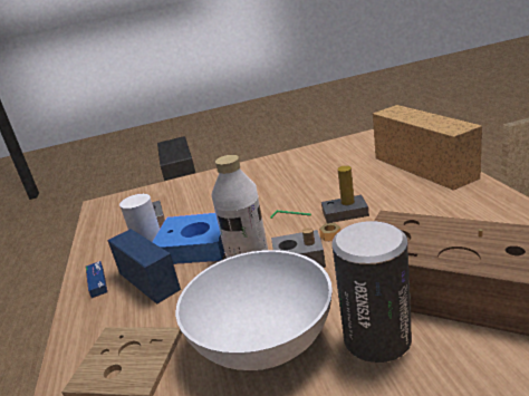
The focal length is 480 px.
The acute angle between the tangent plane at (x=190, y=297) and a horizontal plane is 76 deg.
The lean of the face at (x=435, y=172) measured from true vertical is 0 deg.
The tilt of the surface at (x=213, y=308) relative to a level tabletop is 51 deg.
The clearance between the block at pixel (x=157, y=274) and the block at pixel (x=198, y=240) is 0.6 centimetres.
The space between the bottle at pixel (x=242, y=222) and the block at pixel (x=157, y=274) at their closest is 7.6 centimetres.
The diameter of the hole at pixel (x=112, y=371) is 1.9 centimetres.
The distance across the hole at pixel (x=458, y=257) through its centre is 4.0 centimetres.
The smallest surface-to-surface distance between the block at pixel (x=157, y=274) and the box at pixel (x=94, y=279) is 2.0 centimetres.
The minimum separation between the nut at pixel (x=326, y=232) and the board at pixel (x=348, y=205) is 2.3 centimetres.
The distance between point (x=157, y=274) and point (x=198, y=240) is 9.3 centimetres.
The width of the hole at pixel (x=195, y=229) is 4.4 centimetres.
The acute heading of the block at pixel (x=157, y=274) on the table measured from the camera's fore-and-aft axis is 37 deg.
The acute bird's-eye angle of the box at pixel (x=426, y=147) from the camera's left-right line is 63 deg.
